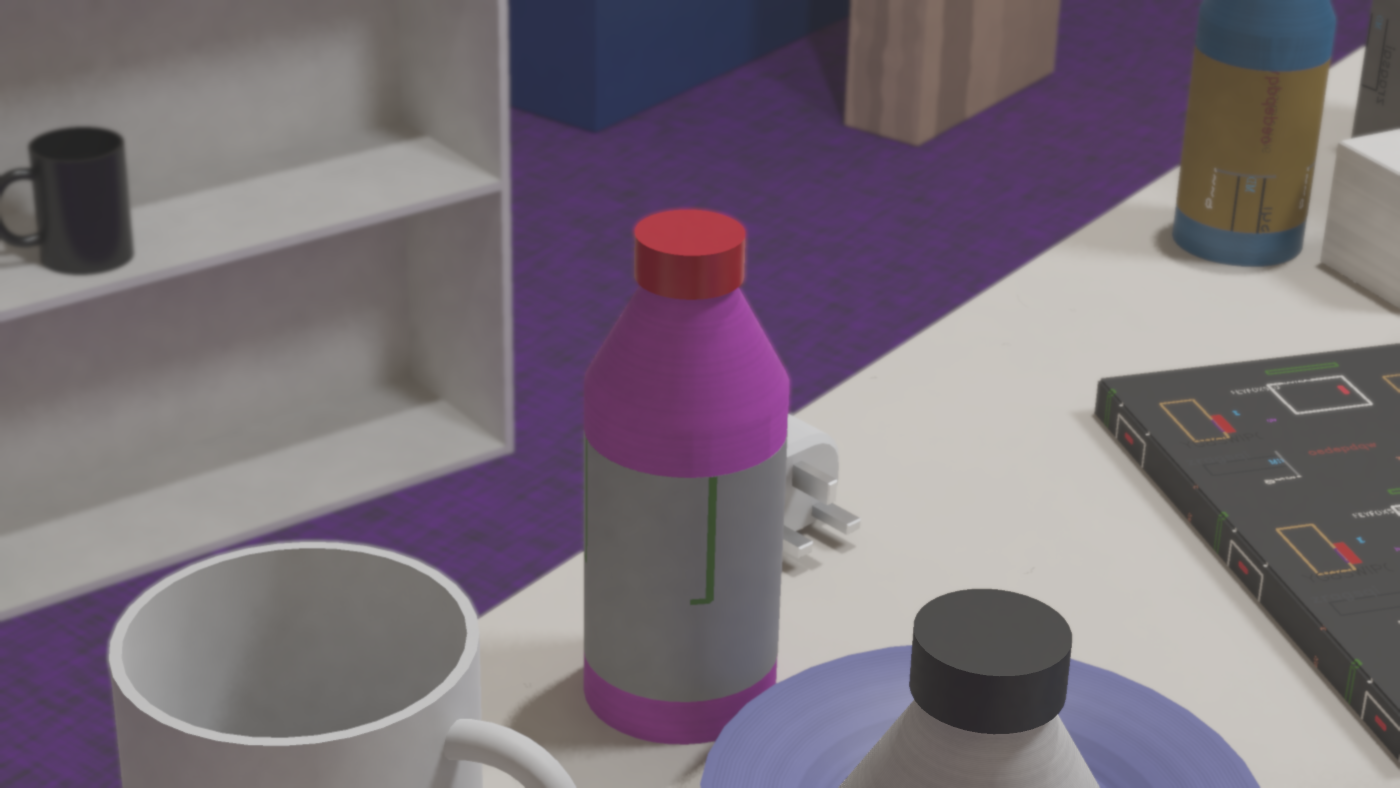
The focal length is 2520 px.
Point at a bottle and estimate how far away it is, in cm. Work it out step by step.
Location: (683, 491)
Edge pixels: (679, 744), (690, 209)
Apparent size = √((690 − 679)² + (744 − 209)²) = 535 px
True size ≈ 15.4 cm
Depth = focal length × true size / apparent size = 2520 × 15.4 / 535 = 72.5 cm
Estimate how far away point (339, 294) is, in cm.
224.3
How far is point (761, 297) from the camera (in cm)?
251.0
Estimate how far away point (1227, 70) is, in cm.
98.6
